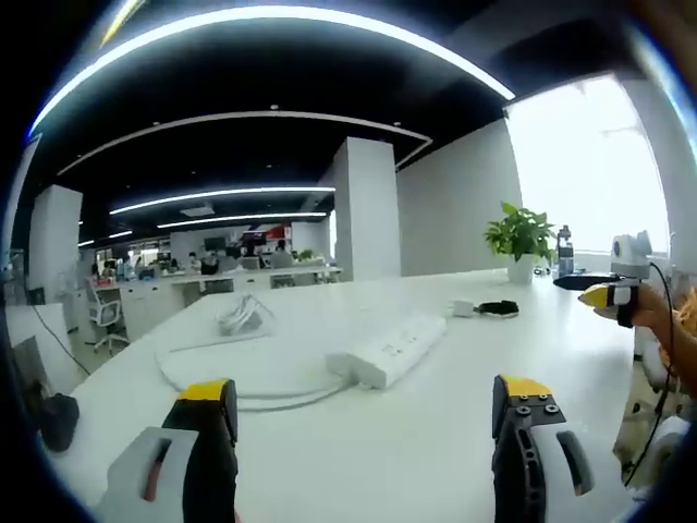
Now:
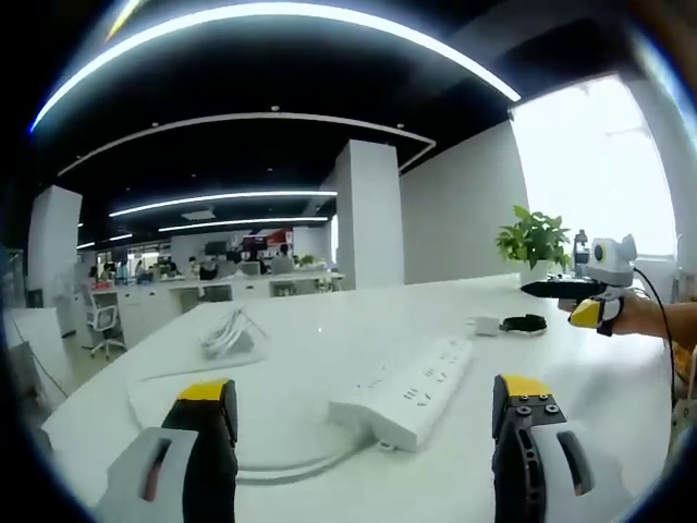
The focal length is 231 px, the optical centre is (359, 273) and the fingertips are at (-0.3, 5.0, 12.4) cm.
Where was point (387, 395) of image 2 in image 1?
[369, 349]
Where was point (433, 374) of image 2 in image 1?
[406, 337]
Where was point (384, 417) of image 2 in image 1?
[366, 361]
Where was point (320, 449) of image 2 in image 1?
[317, 386]
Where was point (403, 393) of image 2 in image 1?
[382, 348]
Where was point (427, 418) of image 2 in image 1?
[399, 365]
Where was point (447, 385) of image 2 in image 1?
[417, 345]
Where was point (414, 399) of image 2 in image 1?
[390, 352]
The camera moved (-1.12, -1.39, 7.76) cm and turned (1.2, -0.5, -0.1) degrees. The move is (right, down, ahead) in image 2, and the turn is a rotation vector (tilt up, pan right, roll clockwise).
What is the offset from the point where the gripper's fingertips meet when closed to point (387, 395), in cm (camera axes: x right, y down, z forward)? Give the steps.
In image 1: (369, 349)
Lens distortion: too large to triangulate
Estimated depth ≈ 18.2 cm
Right of the camera ≈ 2.5 cm
Down from the camera ≈ 10.7 cm
Offset = (right, down, depth) − fingertips = (2.5, 10.7, 18.2) − (-0.3, 5.0, 12.4) = (2.8, 5.7, 5.8) cm
Would the fingertips close on that exact spot? no
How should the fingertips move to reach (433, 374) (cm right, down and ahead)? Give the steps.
In image 1: (406, 337)
Lens distortion: too large to triangulate
Estimated depth ≈ 21.9 cm
Right of the camera ≈ 7.9 cm
Down from the camera ≈ 10.7 cm
Offset = (right, down, depth) − fingertips = (7.9, 10.7, 21.9) − (-0.3, 5.0, 12.4) = (8.2, 5.7, 9.5) cm
Would the fingertips close on that exact spot? no
